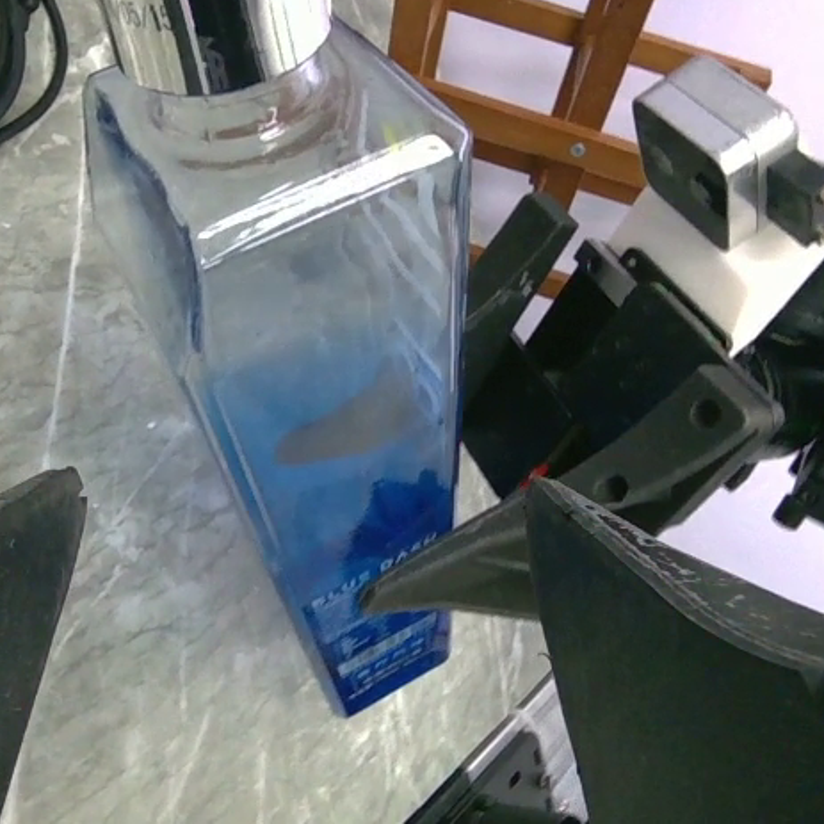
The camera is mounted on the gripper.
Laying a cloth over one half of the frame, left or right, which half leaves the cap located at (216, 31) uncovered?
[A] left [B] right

B

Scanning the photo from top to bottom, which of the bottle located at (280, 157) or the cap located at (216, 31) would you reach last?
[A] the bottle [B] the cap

A

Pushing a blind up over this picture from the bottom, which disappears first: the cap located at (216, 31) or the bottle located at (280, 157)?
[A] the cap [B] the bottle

B

